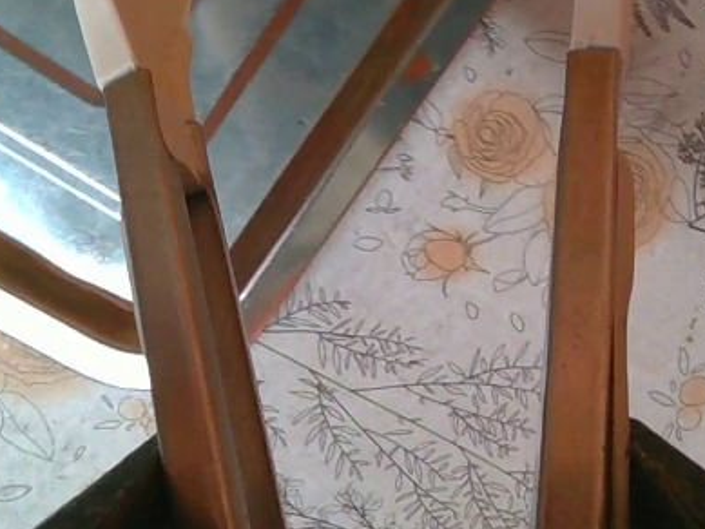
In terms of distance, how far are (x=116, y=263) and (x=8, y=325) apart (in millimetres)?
35

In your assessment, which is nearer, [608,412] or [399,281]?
[608,412]

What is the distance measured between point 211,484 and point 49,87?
144mm

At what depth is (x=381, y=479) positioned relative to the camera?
0.234 meters

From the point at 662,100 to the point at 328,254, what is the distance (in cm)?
10.9

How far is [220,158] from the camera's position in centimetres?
19.7

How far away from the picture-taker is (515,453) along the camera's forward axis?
236 millimetres

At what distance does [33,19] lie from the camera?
18.1cm

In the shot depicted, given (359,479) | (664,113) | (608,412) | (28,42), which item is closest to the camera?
(608,412)

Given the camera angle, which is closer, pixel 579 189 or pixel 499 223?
pixel 579 189

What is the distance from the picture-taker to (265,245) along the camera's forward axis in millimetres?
202

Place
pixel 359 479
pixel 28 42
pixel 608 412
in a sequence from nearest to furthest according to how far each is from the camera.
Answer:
pixel 608 412
pixel 28 42
pixel 359 479

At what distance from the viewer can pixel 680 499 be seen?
0.069 metres

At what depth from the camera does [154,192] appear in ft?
0.284

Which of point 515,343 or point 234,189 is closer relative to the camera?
point 234,189

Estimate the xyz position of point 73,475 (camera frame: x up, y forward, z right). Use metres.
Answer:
(-0.064, 0.223, -0.085)

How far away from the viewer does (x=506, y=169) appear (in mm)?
206

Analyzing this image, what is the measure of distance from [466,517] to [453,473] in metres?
0.018

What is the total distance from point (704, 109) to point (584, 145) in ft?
0.488

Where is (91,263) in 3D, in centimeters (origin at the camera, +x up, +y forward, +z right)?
(0.0, 20.2, -7.4)

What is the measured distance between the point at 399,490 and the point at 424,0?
0.503 ft

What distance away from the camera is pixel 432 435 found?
0.757ft

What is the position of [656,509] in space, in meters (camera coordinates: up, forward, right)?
(-0.025, 0.073, 0.032)
